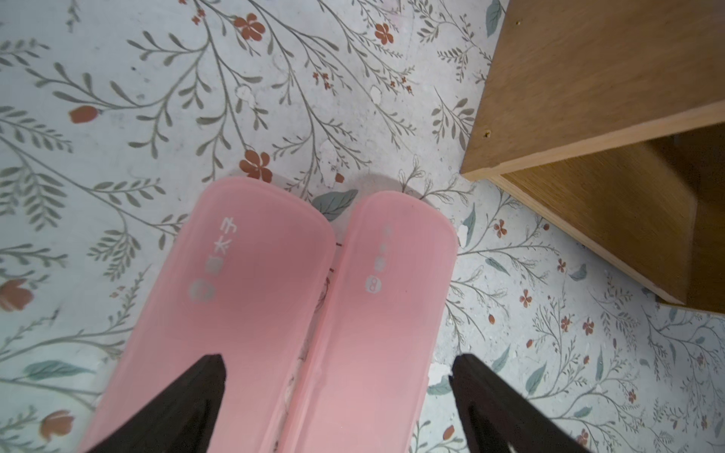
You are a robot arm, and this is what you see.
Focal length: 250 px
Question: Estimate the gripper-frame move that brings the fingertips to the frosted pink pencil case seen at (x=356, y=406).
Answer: Right by 0.6 centimeters, down by 6.0 centimeters, forward by 2.0 centimeters.

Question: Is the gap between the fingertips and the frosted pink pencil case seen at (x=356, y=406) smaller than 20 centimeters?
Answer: Yes.

